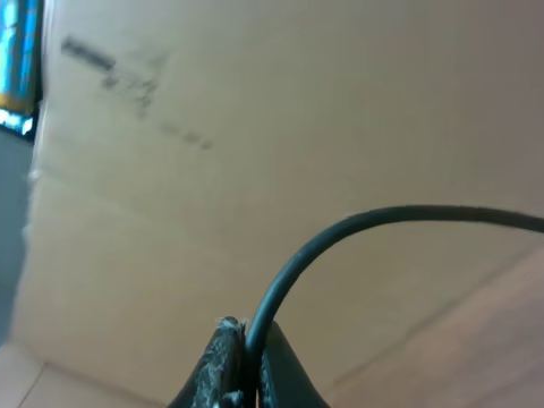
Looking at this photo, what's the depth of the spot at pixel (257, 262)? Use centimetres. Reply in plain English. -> From the viewpoint of this photo, the spot at pixel (257, 262) is 65.9 centimetres away.
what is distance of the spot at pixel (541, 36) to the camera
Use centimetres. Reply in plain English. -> From the viewpoint of this photo, the spot at pixel (541, 36) is 41.2 centimetres away.
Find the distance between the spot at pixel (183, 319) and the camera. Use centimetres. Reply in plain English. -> The camera's distance to the spot at pixel (183, 319) comes out to 78.0 centimetres.
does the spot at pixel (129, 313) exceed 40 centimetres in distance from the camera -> yes
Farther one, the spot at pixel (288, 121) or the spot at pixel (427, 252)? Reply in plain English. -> Seen from the camera, of the spot at pixel (288, 121) and the spot at pixel (427, 252) the further one is the spot at pixel (427, 252).
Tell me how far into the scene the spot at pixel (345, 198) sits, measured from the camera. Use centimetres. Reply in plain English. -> From where the picture was taken, the spot at pixel (345, 198) is about 56.2 centimetres away.
